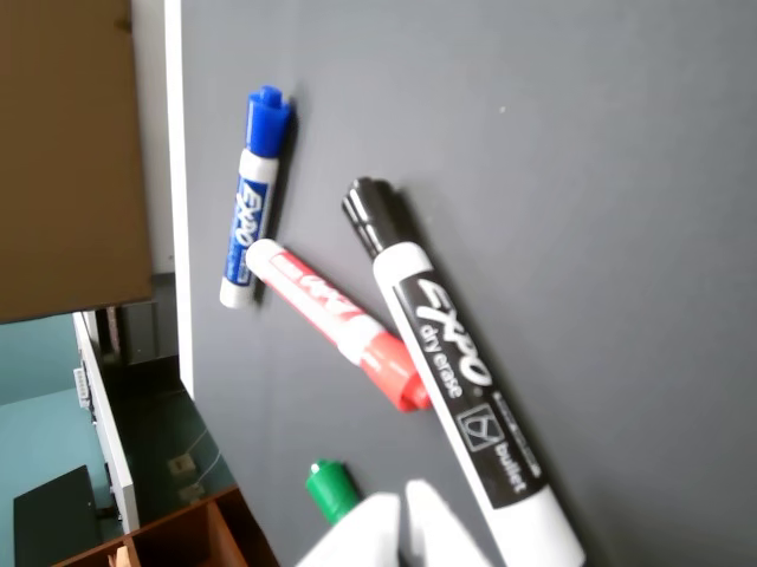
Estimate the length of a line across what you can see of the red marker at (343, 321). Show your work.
True span: about 1.6 cm
Edge pixels: (327, 339), (357, 307)
Span in the image = sqrt((357 - 327)^2 + (339 - 307)^2) = 44 px
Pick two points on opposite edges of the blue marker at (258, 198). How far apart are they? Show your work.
True span: about 1.7 cm
Edge pixels: (236, 195), (271, 200)
Span in the image = sqrt((271 - 236)^2 + (200 - 195)^2) = 35 px
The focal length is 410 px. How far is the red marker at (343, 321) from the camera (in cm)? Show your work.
Distance from the camera = focal length * true span / span in the image = 410 * 1.6 / 44 = 14.9 cm
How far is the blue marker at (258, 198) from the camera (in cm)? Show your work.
Distance from the camera = focal length * true span / span in the image = 410 * 1.7 / 35 = 19.9 cm
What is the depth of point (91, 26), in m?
0.485
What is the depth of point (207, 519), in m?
1.913
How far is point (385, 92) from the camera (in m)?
0.132
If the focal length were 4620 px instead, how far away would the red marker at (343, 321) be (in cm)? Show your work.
Distance from the camera = focal length * true span / span in the image = 4620 * 1.6 / 44 = 168.0 cm
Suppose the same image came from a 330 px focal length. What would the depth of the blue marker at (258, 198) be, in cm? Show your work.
Distance from the camera = focal length * true span / span in the image = 330 * 1.7 / 35 = 16.0 cm
